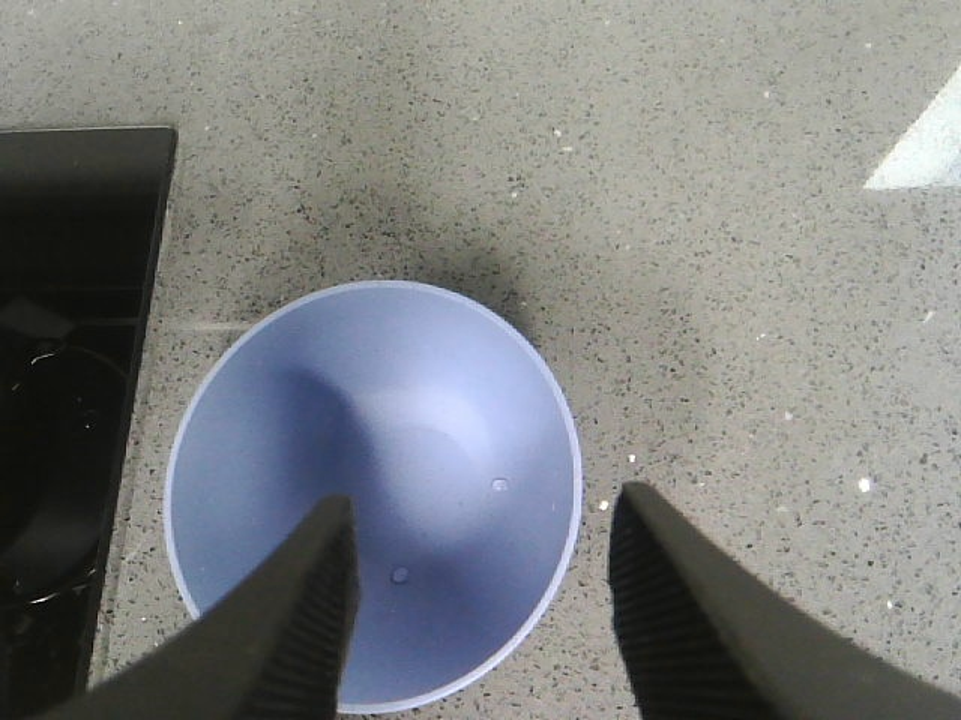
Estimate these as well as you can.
Question: Are my fingertips within 400 millimetres of the light-blue bowl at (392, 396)?
Answer: Yes.

